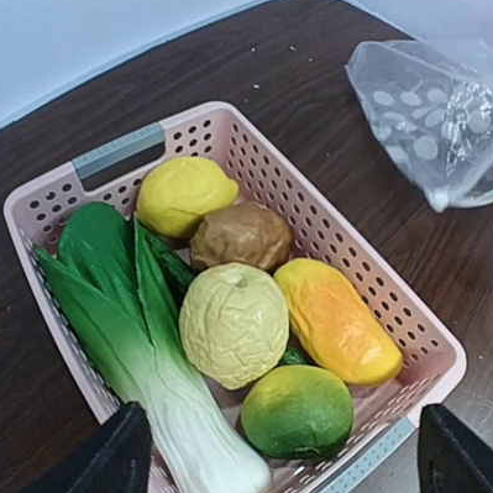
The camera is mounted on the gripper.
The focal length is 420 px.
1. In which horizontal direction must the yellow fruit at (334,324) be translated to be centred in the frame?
left
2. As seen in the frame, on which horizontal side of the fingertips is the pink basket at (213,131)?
left
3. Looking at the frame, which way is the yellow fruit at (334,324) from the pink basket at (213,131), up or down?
down
